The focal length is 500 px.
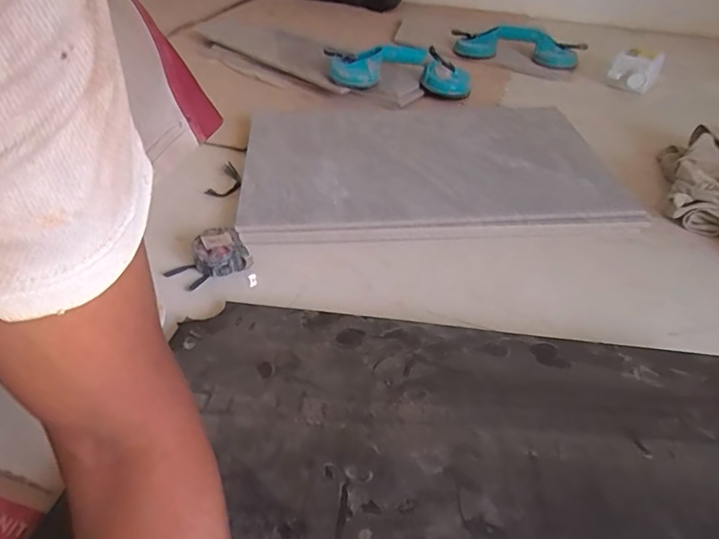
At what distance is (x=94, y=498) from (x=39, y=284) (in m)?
0.128

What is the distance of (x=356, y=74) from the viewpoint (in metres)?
1.093

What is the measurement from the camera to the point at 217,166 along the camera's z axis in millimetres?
890

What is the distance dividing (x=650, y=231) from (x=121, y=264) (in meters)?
0.734

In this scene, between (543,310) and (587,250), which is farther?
(587,250)

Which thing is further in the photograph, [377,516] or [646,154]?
[646,154]

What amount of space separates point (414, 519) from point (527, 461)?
4.35 inches

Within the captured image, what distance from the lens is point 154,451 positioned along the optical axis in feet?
0.825

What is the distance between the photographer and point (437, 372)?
50.4 cm

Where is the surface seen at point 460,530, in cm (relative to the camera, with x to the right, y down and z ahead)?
(7.7, 19.9, 38.1)

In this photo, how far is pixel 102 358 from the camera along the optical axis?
0.746ft

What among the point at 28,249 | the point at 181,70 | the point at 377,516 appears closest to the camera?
the point at 28,249

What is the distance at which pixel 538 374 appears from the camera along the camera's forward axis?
0.500m

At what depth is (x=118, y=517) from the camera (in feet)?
0.817

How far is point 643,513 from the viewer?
388 millimetres

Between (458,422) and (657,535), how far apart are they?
16.5cm

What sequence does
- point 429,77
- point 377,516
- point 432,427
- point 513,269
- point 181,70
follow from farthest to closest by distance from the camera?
point 429,77
point 513,269
point 432,427
point 377,516
point 181,70

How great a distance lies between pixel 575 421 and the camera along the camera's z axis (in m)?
0.453

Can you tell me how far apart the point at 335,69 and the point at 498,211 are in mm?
564

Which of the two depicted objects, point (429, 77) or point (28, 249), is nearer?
point (28, 249)

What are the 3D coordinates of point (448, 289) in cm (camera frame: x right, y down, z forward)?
(11.9, 2.7, 66.5)

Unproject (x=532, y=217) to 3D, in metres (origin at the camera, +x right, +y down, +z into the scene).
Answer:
(0.254, -0.076, 0.733)

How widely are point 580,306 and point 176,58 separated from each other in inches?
20.98
